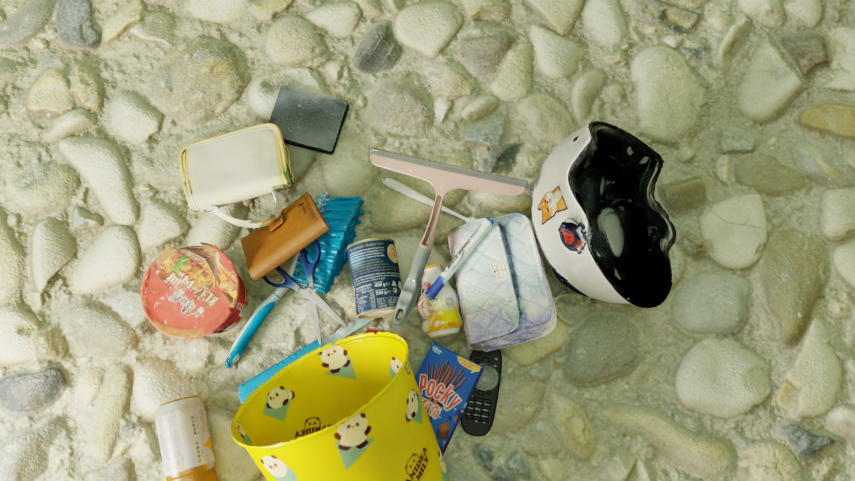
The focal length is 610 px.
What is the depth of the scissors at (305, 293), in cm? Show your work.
Opposite edges: (315, 240), (320, 344)
Real size across the line of sight ≈ 15.4 cm
Size in pixels = √((320 − 315)² + (344 − 240)²) = 104 px
Distance from the camera = focal length × real size / size in pixels = 610 × 15.4 / 104 = 90.3 cm
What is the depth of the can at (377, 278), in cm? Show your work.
Opposite edges: (369, 239), (382, 317)
Real size across the line of sight ≈ 12.1 cm
Size in pixels = √((382 − 369)² + (317 − 239)²) = 79 px
Distance from the camera = focal length × real size / size in pixels = 610 × 12.1 / 79 = 93.4 cm
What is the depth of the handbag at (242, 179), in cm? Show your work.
Opposite edges: (181, 175), (293, 175)
Real size across the line of sight ≈ 17.4 cm
Size in pixels = 293 − 181 = 112 px
Distance from the camera = focal length × real size / size in pixels = 610 × 17.4 / 112 = 94.8 cm
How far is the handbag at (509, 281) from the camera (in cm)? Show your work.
Opposite edges: (493, 218), (518, 344)
Real size across the line of sight ≈ 19.1 cm
Size in pixels = √((518 − 493)² + (344 − 218)²) = 128 px
Distance from the camera = focal length × real size / size in pixels = 610 × 19.1 / 128 = 91.0 cm
